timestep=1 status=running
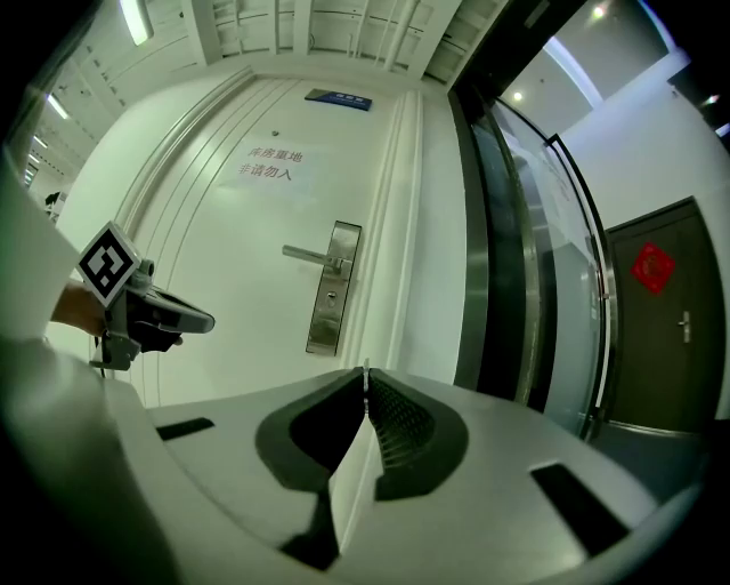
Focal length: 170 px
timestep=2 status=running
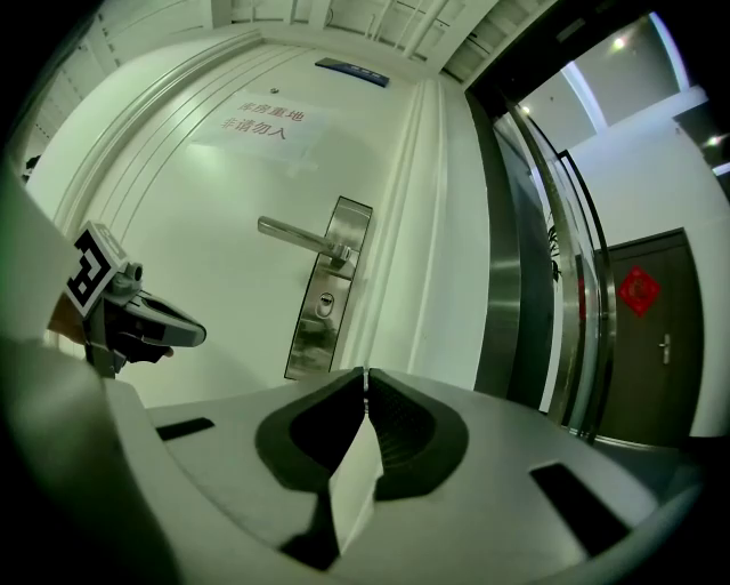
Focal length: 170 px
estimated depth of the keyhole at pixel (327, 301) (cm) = 27.0
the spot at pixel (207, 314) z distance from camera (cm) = 21.8
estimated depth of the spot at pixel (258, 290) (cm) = 25.0
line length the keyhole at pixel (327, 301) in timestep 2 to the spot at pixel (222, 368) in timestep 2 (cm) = 21.0
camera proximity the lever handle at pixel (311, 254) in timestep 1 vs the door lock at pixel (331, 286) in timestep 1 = lever handle
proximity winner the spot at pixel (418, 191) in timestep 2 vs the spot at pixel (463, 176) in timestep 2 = spot at pixel (418, 191) in timestep 2
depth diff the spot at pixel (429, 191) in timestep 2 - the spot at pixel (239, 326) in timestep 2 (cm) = 8.3
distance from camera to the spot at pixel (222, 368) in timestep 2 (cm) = 21.4
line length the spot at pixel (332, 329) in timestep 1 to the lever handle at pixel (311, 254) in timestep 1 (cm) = 17.7
